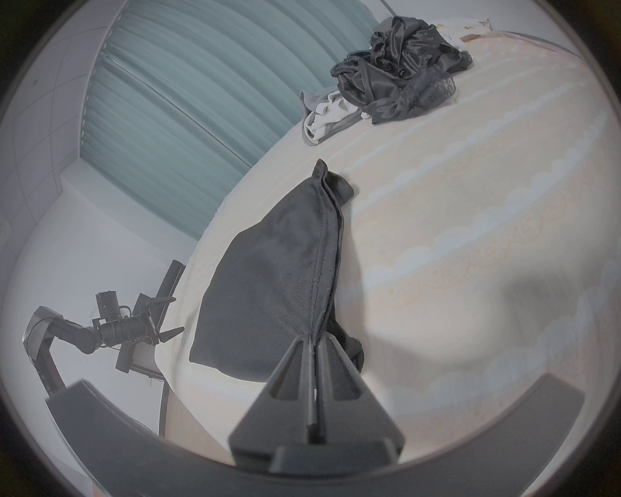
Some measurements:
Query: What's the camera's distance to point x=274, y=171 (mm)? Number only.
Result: 505
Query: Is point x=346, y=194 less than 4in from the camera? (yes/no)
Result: No.
